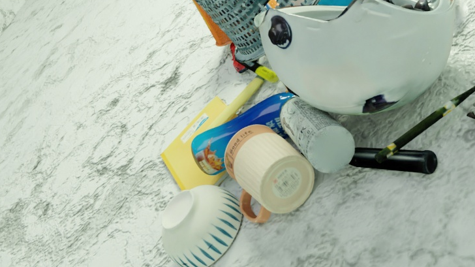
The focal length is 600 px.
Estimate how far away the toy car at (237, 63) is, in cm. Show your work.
Edge pixels: (229, 45), (259, 65)
Physical size across the line of sight ≈ 6.7 cm
Size in pixels = sqrt((259 - 229)^2 + (65 - 45)^2) = 36 px
Distance = focal length * physical size / size in pixels = 600 * 6.7 / 36 = 111.7 cm
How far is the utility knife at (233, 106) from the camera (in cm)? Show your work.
Edge pixels: (261, 78), (213, 127)
Physical size across the line of sight ≈ 11.3 cm
Size in pixels = sqrt((261 - 213)^2 + (127 - 78)^2) = 69 px
Distance = focal length * physical size / size in pixels = 600 * 11.3 / 69 = 98.3 cm
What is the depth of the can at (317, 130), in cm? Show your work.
Edge pixels: (289, 99), (345, 166)
Physical size across the line of sight ≈ 11.0 cm
Size in pixels = sqrt((345 - 289)^2 + (166 - 99)^2) = 87 px
Distance = focal length * physical size / size in pixels = 600 * 11.0 / 87 = 75.9 cm
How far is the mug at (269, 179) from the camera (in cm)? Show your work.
Edge pixels: (251, 125), (286, 213)
Physical size across the line of sight ≈ 12.2 cm
Size in pixels = sqrt((286 - 251)^2 + (213 - 125)^2) = 95 px
Distance = focal length * physical size / size in pixels = 600 * 12.2 / 95 = 77.1 cm
